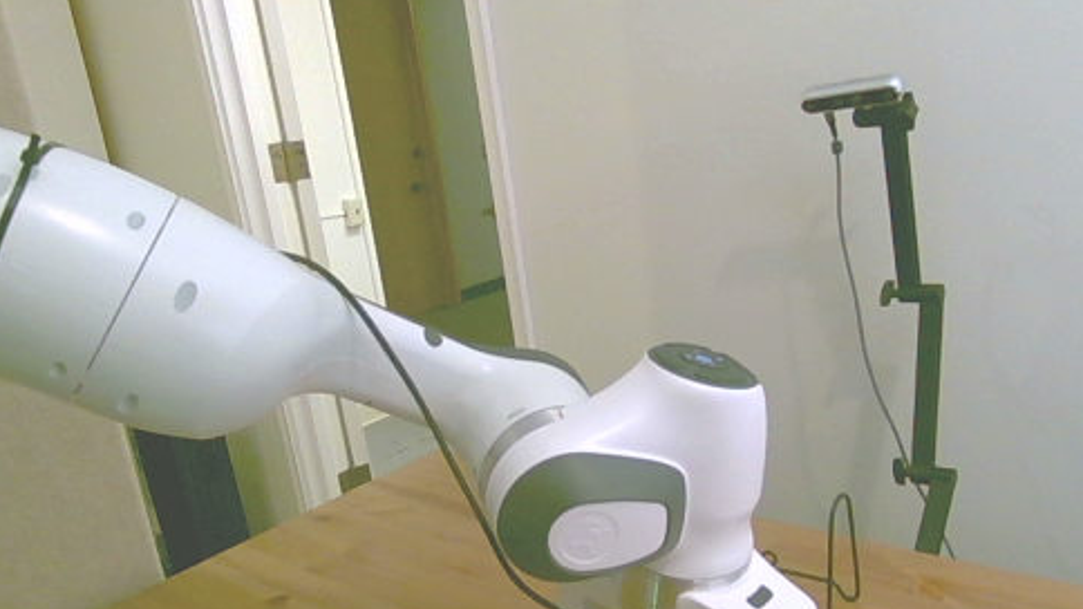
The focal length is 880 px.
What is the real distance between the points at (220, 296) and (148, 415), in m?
0.063
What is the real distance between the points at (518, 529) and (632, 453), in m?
0.076
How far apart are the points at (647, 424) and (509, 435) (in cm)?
8.1
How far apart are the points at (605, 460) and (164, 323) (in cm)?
23.2
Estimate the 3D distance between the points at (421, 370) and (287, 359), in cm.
13.8
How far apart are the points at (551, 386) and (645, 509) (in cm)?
10.8
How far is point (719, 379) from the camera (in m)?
0.502
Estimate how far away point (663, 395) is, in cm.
50.1
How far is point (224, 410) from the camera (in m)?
0.407
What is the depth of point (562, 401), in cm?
53.4
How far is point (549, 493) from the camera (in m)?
0.476
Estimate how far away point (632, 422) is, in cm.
49.8
